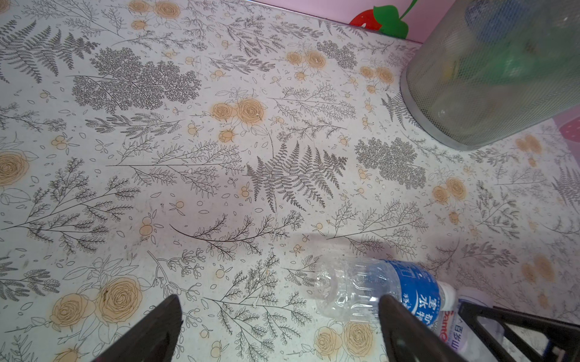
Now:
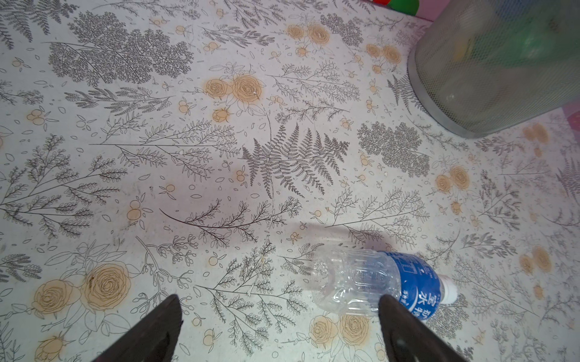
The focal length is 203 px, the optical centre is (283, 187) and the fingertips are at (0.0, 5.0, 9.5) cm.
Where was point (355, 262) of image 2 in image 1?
[356, 267]
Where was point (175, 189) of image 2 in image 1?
[184, 205]
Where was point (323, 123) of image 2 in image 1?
[321, 140]
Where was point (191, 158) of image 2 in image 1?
[199, 176]
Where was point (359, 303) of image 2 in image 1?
[362, 309]
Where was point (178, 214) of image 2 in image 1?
[187, 229]
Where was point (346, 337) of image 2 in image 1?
[351, 349]
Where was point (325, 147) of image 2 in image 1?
[324, 162]
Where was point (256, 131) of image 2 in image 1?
[259, 150]
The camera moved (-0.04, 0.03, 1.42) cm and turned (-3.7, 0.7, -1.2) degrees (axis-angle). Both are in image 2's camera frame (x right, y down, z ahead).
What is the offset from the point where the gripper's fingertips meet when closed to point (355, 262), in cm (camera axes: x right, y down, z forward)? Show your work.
Match in image 1: (356, 267)
Lens distortion: small
Without the rotation = (356, 267) rotated by (3.7, -0.7, 1.2) degrees = (350, 253)
Parallax in y = 253 - 262 = -9 px, too small to triangulate
Estimated depth ≈ 19.6 cm
Right of the camera ≈ 7.0 cm
Down from the camera ≈ 6.8 cm
From the fingertips = (right, down, depth) - fingertips = (7.0, 6.8, 19.6) - (0.0, 5.0, 9.5) = (7.0, 1.8, 10.1) cm
If I closed now, would that point be between the fingertips? no
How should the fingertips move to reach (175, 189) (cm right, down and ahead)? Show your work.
Match in image 1: (184, 205)
Lens distortion: small
Without the rotation = (184, 205) rotated by (3.7, -0.7, 1.2) degrees = (181, 190)
Parallax in x = 181 - 175 = 6 px, too small to triangulate
Estimated depth ≈ 22.7 cm
Right of the camera = (x - centre x) × depth / focal length = (175 - 283) × 22.7 / 203 = -12.1 cm
Down from the camera = (y - centre y) × depth / focal length = (189 - 187) × 22.7 / 203 = 0.2 cm
From the fingertips = (right, down, depth) - fingertips = (-12.1, 0.2, 22.7) - (0.0, 5.0, 9.5) = (-12.1, -4.8, 13.2) cm
If I closed now, would that point be between the fingertips? no
